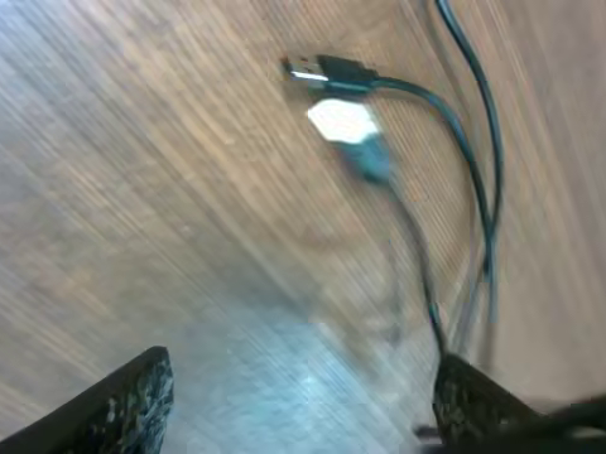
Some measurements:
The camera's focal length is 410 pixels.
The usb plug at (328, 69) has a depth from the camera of 14.7 cm.
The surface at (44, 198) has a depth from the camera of 11.6 cm.
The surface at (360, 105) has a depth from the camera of 15.6 cm.
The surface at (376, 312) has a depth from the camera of 17.8 cm.
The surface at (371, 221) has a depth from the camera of 16.8 cm.
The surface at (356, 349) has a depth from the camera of 17.7 cm.
